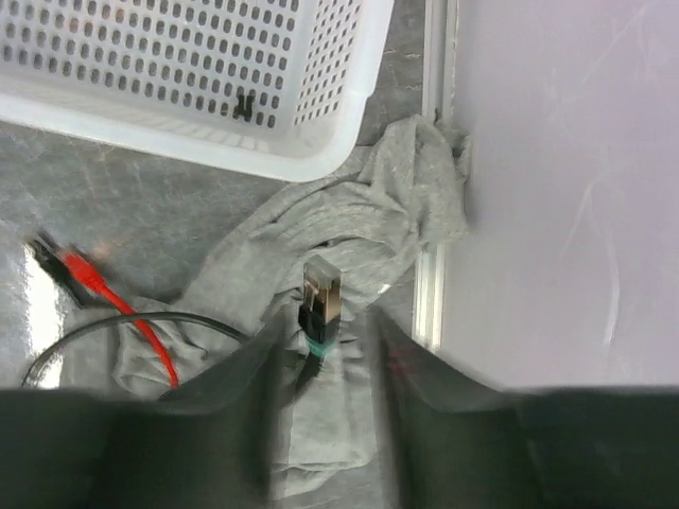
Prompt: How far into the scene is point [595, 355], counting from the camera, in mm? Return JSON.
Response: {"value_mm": 237}

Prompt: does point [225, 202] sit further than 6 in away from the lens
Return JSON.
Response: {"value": true}

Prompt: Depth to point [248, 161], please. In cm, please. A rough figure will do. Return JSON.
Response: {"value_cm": 24}

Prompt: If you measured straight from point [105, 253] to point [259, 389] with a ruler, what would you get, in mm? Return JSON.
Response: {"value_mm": 292}

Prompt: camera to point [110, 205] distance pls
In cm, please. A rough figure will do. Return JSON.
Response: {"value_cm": 32}

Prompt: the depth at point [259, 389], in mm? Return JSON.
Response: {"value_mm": 89}

